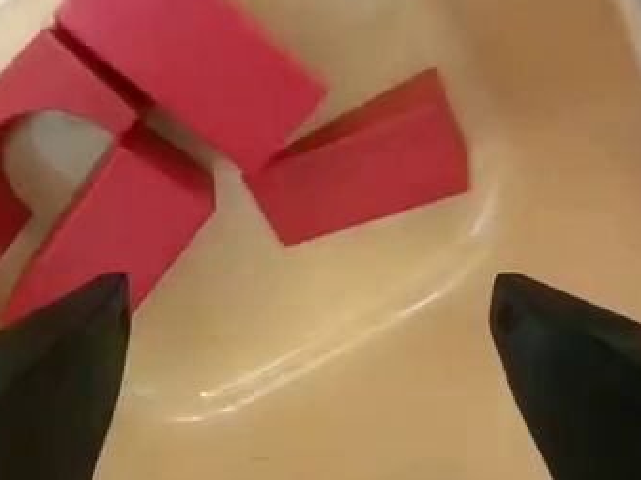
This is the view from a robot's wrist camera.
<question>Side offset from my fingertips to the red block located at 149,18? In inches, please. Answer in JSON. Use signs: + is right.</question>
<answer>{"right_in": -1.4}</answer>
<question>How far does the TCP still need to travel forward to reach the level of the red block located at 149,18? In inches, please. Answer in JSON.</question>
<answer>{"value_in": 1.8}</answer>
